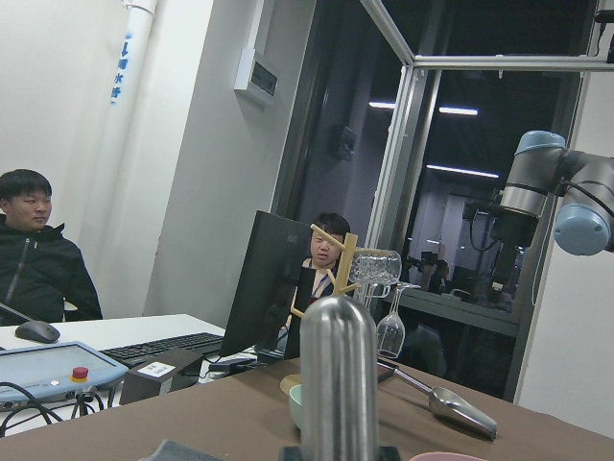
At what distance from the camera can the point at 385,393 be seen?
40.26 inches

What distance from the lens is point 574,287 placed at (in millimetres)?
2040

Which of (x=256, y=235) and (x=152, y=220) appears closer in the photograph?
(x=256, y=235)

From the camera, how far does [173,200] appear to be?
233.3 cm

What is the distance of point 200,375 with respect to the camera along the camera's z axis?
114.2 centimetres

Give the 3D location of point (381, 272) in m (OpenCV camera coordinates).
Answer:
(0.155, 0.082, 0.937)

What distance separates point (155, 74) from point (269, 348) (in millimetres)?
1713

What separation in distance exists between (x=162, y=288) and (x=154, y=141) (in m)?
0.78

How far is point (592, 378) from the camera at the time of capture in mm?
1953

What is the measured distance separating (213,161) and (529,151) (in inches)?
78.72

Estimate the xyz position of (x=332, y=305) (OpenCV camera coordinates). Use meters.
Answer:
(0.007, 0.021, 0.130)

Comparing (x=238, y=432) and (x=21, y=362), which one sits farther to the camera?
(x=21, y=362)

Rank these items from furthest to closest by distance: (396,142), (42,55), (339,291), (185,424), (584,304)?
1. (42,55)
2. (584,304)
3. (396,142)
4. (339,291)
5. (185,424)

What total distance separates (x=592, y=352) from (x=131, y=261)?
2260 millimetres

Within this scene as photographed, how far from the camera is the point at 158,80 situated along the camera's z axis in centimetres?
238.5

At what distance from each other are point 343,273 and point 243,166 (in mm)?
2001

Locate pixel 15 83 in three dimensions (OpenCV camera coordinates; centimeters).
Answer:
(-139.8, -71.9, 212.7)

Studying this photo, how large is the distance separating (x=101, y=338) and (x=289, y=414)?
2.362 feet

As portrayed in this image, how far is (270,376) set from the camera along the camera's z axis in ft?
3.18

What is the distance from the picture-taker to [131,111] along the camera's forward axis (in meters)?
2.44

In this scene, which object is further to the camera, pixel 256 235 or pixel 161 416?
pixel 256 235

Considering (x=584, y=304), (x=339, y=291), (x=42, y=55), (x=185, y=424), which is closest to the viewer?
(x=185, y=424)

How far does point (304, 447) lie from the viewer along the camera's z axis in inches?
4.85
